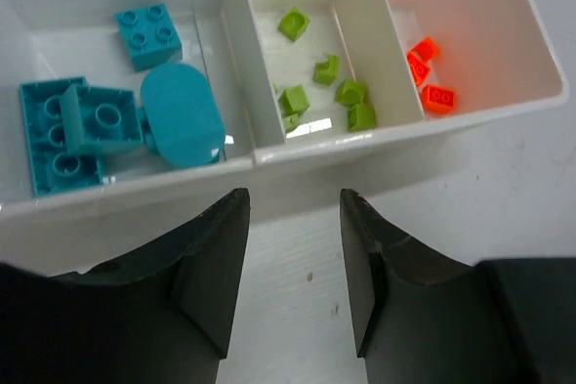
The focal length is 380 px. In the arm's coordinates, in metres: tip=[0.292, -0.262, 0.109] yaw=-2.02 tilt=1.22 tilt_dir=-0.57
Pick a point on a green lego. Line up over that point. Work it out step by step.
Green lego: pixel (294, 24)
Going straight down, the gripper lands at: (257, 228)
Gap right in the image ≈ 0.019 m
Gap up in the image ≈ 0.146 m
Image right, in the arm's axes = (cos(yaw), sin(yaw)) = (cos(-2.02), sin(-2.02)) = (-0.434, -0.901)
Image up, in the arm's axes = (-sin(yaw), cos(yaw)) = (0.901, -0.434)
Move = gap right · image right + gap up · image up = 0.019 · (-0.434, -0.901) + 0.146 · (0.901, -0.434) = (0.123, -0.080) m
New position = tip + move = (0.292, -0.262) + (0.123, -0.080) = (0.415, -0.342) m
Length of the move = √(0.123² + (-0.080)²) = 0.147 m
Lined up already (within 0.02 m)? 0.147 ≥ 0.02, so no
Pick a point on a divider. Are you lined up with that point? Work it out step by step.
Divider: pixel (239, 24)
Going straight down, the gripper lands at: (257, 228)
Gap right in the image ≈ -0.022 m
Gap up in the image ≈ 0.117 m
Image right, in the arm's axes = (cos(yaw), sin(yaw)) = (cos(-2.02), sin(-2.02)) = (-0.434, -0.901)
Image up, in the arm's axes = (-sin(yaw), cos(yaw)) = (0.901, -0.434)
Move = gap right · image right + gap up · image up = -0.022 · (-0.434, -0.901) + 0.117 · (0.901, -0.434) = (0.115, -0.031) m
New position = tip + move = (0.292, -0.262) + (0.115, -0.031) = (0.407, -0.293) m
Length of the move = √(0.115² + (-0.031)²) = 0.119 m
Lined up (within 0.02 m)? 0.119 ≥ 0.02, so no
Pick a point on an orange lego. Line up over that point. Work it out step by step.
Orange lego: pixel (436, 98)
Going straight down, the gripper lands at: (257, 228)
Gap right in the image ≈ 0.134 m
Gap up in the image ≈ 0.102 m
Image right, in the arm's axes = (cos(yaw), sin(yaw)) = (cos(-2.02), sin(-2.02)) = (-0.434, -0.901)
Image up, in the arm's axes = (-sin(yaw), cos(yaw)) = (0.901, -0.434)
Move = gap right · image right + gap up · image up = 0.134 · (-0.434, -0.901) + 0.102 · (0.901, -0.434) = (0.034, -0.165) m
New position = tip + move = (0.292, -0.262) + (0.034, -0.165) = (0.326, -0.427) m
Length of the move = √(0.034² + (-0.165)²) = 0.168 m
Lined up already (within 0.02 m)? 0.168 ≥ 0.02, so no
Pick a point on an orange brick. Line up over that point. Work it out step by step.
Orange brick: pixel (426, 49)
Going straight down, the gripper lands at: (257, 228)
Gap right in the image ≈ 0.130 m
Gap up in the image ≈ 0.146 m
Image right, in the arm's axes = (cos(yaw), sin(yaw)) = (cos(-2.02), sin(-2.02)) = (-0.434, -0.901)
Image up, in the arm's axes = (-sin(yaw), cos(yaw)) = (0.901, -0.434)
Move = gap right · image right + gap up · image up = 0.130 · (-0.434, -0.901) + 0.146 · (0.901, -0.434) = (0.075, -0.180) m
New position = tip + move = (0.292, -0.262) + (0.075, -0.180) = (0.367, -0.442) m
Length of the move = √(0.075² + (-0.180)²) = 0.195 m
Lined up already (within 0.02 m)? 0.195 ≥ 0.02, so no
